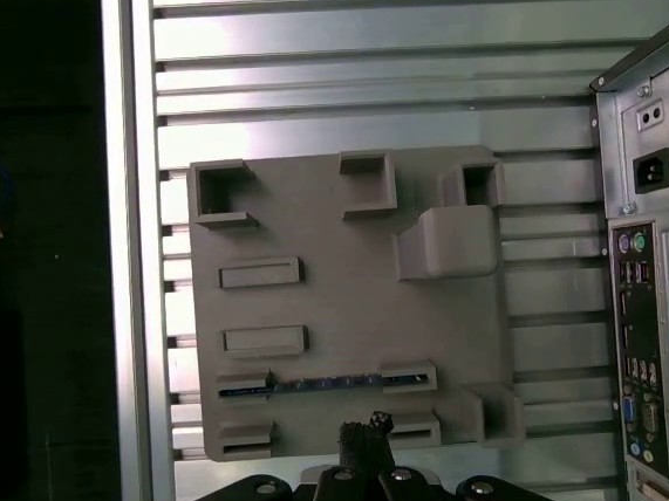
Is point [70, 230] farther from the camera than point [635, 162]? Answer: Yes
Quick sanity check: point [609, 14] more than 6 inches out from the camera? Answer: Yes
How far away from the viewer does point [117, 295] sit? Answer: 12.9 inches
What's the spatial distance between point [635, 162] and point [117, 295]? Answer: 14.5 inches
